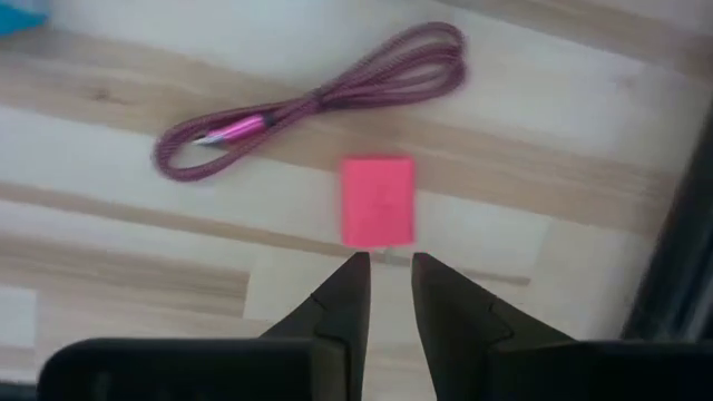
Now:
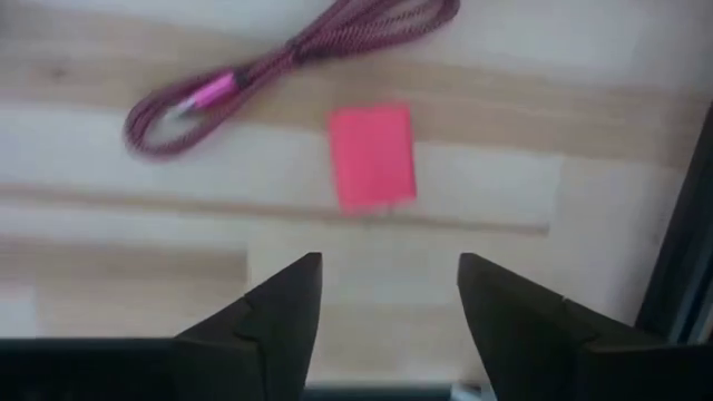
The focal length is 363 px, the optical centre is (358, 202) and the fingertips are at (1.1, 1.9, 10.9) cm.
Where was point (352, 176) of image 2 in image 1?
[358, 217]
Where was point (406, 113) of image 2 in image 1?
[411, 166]
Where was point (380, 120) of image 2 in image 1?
[387, 171]
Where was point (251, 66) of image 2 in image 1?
[277, 109]
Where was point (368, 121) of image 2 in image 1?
[376, 170]
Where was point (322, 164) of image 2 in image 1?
[329, 201]
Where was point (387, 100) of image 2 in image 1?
[392, 150]
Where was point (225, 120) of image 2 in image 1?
[247, 154]
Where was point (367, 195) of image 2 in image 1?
[369, 235]
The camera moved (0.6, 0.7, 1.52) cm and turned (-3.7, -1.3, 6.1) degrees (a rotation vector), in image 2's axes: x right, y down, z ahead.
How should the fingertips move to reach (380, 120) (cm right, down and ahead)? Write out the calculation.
In image 1: (387, 171)
Lens distortion: small
Without the rotation = (387, 171) rotated by (3.7, 1.3, -6.1) degrees = (391, 144)
Parallax in y = 144 - 120 = 24 px
Pixels from centre = 144 - 202 = -58 px
Depth = (focal length · move down - pixels from centre · move ahead) / parallax = (363 · 0.7 - (-58) · 1.52) / 24 = (254.1 - (-88.16)) / 24 = 342.26 / 24 = 14.3 cm
Right of the camera = (x - centre x) · depth / focal length = (380 - 358) · 14.3 / 363 = 0.9 cm
Down from the camera = (y - centre y) · depth / focal length = (120 - 202) · 14.3 / 363 = -3.2 cm
Offset = (right, down, depth) - fingertips = (0.9, -3.2, 14.3) - (1.1, 1.9, 10.9) = (-0.2, -5.1, 3.4) cm
Is that point where the fingertips would close? no
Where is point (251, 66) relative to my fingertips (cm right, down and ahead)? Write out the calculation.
In image 1: (277, 109)
Lens distortion: small
Without the rotation = (277, 109) rotated by (3.7, 1.3, -6.1) degrees = (273, 93)
Parallax in y = 93 - 66 = 27 px
Pixels from centre = 93 - 202 = -109 px
Depth = (focal length · move down - pixels from centre · move ahead) / parallax = (363 · 0.7 - (-109) · 1.52) / 27 = (254.1 - (-165.68)) / 27 = 419.78 / 27 = 15.5 cm
Right of the camera = (x - centre x) · depth / focal length = (251 - 358) · 15.5 / 363 = -4.6 cm
Down from the camera = (y - centre y) · depth / focal length = (66 - 202) · 15.5 / 363 = -5.8 cm
Offset = (right, down, depth) - fingertips = (-4.6, -5.8, 15.5) - (1.1, 1.9, 10.9) = (-5.7, -7.7, 4.6) cm
Is that point where the fingertips would close? no
